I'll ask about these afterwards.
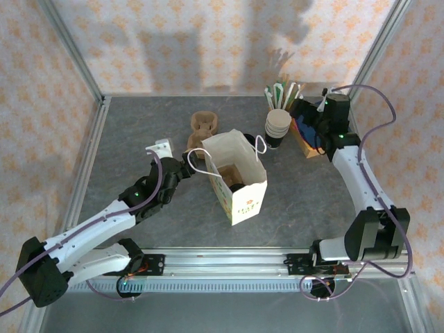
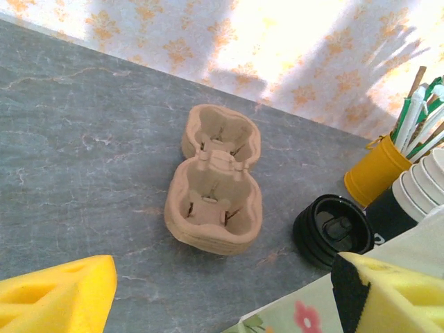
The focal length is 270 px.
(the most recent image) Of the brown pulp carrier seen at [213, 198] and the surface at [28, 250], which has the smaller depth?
the surface at [28, 250]
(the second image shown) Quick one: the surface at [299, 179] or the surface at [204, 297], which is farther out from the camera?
the surface at [299, 179]
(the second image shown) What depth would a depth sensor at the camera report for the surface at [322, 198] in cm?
36.4 cm
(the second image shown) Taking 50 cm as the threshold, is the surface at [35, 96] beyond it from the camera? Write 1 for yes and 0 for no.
0
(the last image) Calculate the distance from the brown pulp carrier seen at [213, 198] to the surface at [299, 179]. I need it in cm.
19.6 cm
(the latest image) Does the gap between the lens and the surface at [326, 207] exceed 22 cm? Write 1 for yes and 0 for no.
1
